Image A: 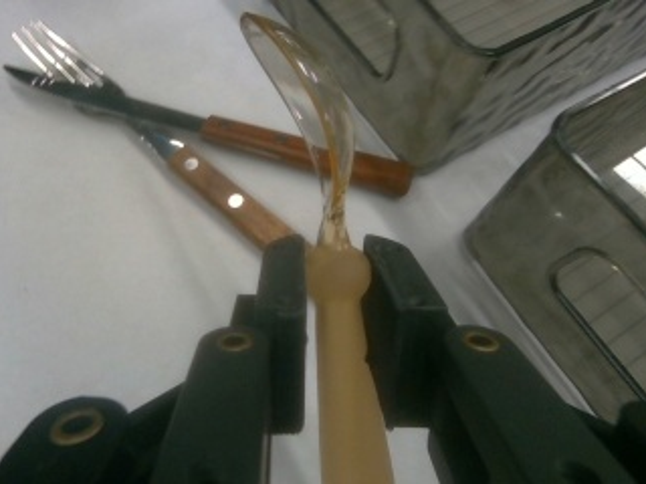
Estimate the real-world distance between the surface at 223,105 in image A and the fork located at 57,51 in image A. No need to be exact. 97 millimetres
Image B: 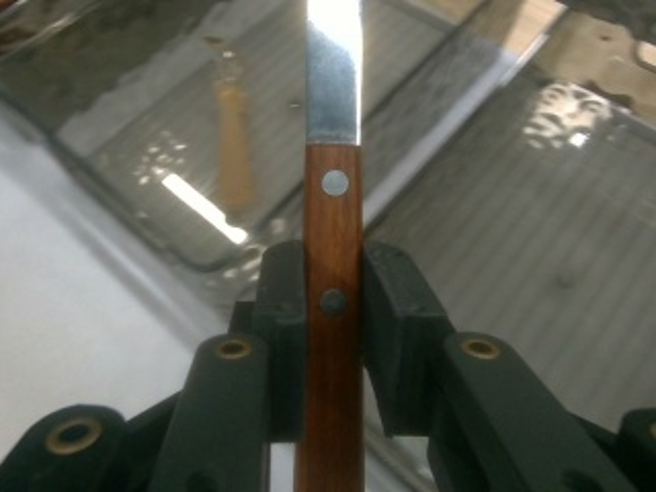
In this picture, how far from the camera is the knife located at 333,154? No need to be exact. 92 millimetres
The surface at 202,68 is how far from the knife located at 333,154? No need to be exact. 243 millimetres
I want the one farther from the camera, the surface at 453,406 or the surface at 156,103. the surface at 156,103
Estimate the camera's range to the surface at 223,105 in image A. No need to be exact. 219 millimetres
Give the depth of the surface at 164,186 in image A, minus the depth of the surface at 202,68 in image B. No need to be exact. -96 millimetres
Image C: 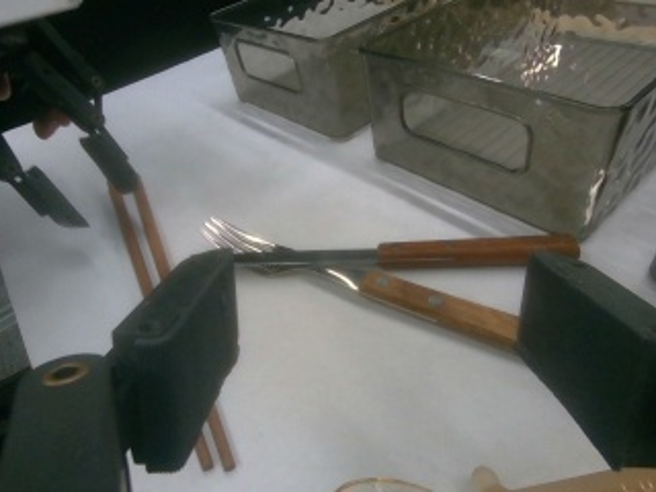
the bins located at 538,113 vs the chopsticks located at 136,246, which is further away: the chopsticks
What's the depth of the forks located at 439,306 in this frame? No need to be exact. 200 millimetres
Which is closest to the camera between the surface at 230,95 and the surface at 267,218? the surface at 267,218
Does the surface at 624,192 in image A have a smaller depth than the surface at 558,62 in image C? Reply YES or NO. YES
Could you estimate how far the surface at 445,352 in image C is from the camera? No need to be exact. 196 millimetres
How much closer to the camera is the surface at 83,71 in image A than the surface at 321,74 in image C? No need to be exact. 87 millimetres
